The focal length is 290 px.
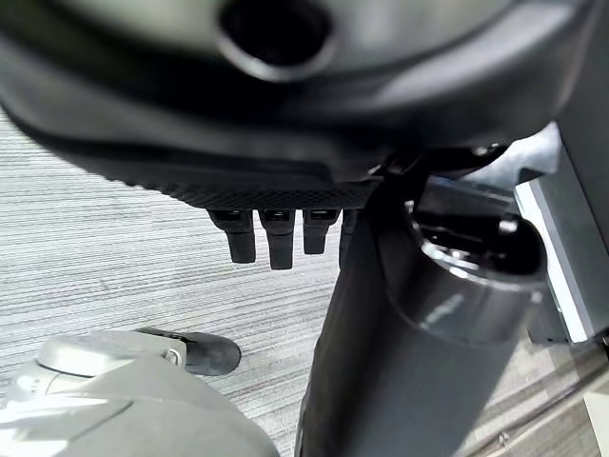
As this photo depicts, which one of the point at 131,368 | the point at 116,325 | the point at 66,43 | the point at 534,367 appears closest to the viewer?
the point at 66,43

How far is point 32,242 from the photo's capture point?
1.593 ft

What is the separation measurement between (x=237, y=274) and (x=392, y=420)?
21.71 inches

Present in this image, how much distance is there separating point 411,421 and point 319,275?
583 millimetres

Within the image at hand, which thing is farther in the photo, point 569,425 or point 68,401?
point 569,425

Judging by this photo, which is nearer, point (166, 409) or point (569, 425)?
point (166, 409)

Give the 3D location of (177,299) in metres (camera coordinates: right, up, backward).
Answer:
(-0.268, -0.113, -0.549)

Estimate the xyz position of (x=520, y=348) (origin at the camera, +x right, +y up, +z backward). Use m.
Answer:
(0.555, -0.300, -0.793)

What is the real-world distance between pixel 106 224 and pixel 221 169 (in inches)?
23.25

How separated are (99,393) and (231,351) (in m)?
0.402

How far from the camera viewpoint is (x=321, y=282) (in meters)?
0.653

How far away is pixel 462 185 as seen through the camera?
6.3 cm

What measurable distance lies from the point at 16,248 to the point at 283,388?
53.2 centimetres

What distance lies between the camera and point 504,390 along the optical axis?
2.443 feet

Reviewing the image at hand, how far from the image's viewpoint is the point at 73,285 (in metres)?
0.497

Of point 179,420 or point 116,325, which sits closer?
point 179,420

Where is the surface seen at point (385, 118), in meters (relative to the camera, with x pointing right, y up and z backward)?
(0.012, 0.022, -0.052)

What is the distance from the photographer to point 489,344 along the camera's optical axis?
0.060 meters

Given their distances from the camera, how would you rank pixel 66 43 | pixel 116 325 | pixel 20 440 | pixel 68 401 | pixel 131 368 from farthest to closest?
pixel 116 325 > pixel 131 368 > pixel 68 401 > pixel 20 440 > pixel 66 43

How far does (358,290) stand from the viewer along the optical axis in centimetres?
7.1

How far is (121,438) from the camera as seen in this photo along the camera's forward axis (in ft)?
0.398

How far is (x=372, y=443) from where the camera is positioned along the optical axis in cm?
7.8

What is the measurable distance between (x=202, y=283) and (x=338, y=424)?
54.0 cm
